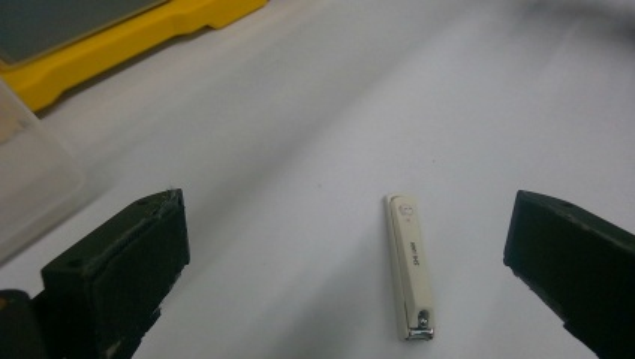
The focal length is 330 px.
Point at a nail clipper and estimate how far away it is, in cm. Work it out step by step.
Position in the image: (408, 269)
Endpoints: (401, 195), (418, 339)
Size in pixels = sqrt((418 - 401)^2 + (339 - 195)^2) = 145 px
Real size: about 7.0 cm
Depth = focal length * real size / size in pixels = 330 * 7.0 / 145 = 15.9 cm
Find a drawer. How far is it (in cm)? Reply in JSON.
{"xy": [30, 186], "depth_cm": 16.0}
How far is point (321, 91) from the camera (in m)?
0.221
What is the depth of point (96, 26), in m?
0.185
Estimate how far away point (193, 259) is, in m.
0.150
